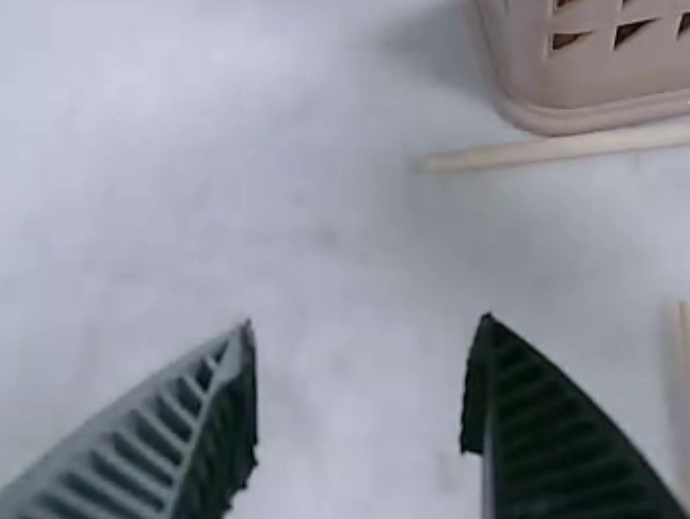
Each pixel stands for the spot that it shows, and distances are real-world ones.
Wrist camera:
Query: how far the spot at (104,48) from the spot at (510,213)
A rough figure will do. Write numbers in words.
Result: fourteen centimetres
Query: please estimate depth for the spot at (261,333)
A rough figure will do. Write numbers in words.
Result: twenty-two centimetres
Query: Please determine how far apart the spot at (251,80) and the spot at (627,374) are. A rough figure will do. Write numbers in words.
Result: thirteen centimetres
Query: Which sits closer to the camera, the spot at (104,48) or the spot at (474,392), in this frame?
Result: the spot at (474,392)
